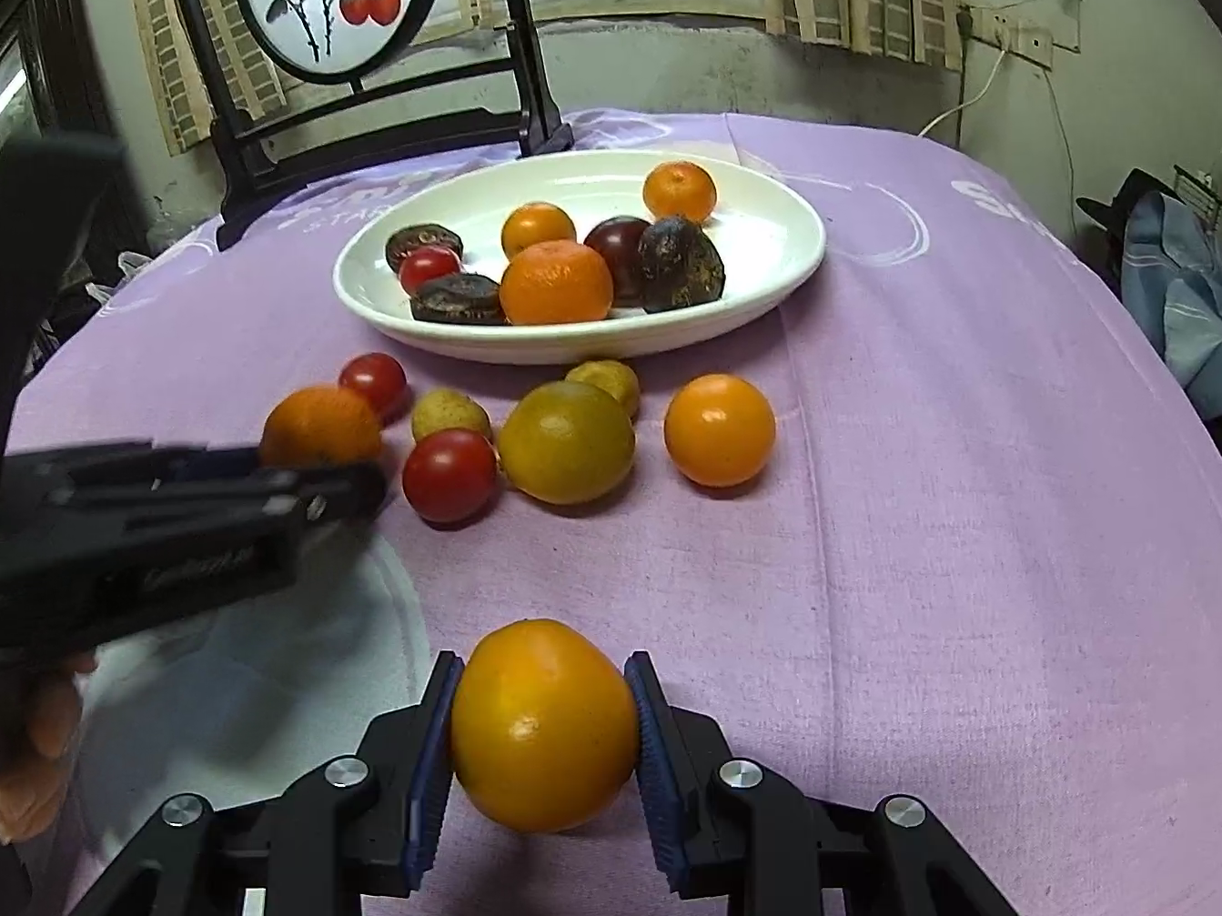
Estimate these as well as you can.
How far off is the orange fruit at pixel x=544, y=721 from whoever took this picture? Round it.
That's 9 centimetres.
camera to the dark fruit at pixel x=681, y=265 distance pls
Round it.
Estimated at 20 centimetres.
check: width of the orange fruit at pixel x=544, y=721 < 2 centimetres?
No.
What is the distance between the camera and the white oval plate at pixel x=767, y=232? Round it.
Roughly 26 centimetres from the viewpoint.
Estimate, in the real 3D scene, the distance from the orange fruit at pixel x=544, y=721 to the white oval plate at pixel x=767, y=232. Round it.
About 29 centimetres, straight-line.
